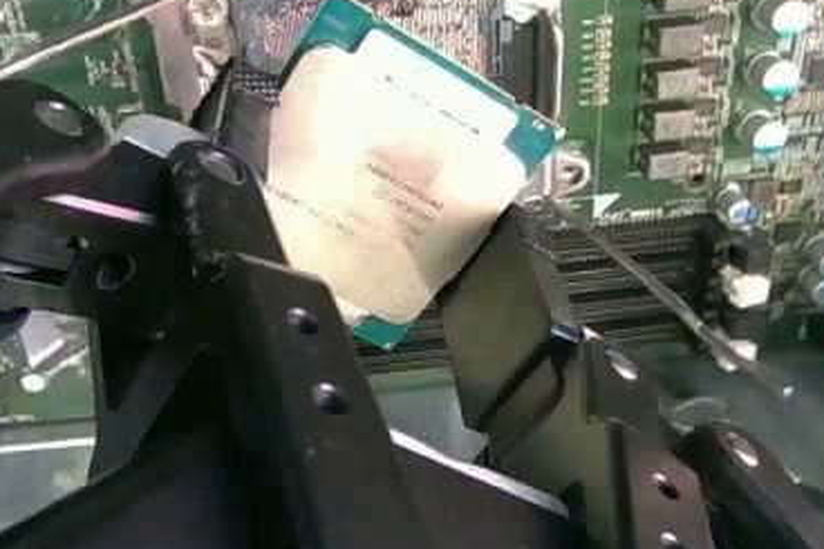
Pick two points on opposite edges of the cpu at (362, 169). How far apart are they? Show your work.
Physical size ≈ 4.2 cm
Opposite edges: (271, 112), (480, 243)
Apparent size = √((480 − 271)² + (243 − 112)²) = 247 px
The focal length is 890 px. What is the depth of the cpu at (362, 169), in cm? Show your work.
Depth = focal length × physical size / apparent size = 890 × 4.2 / 247 = 15.1 cm
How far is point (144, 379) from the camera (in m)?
0.101
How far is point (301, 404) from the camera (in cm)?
7.8
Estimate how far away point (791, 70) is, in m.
0.199
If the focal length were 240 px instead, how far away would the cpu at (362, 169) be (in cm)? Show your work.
Depth = focal length × physical size / apparent size = 240 × 4.2 / 247 = 4.1 cm
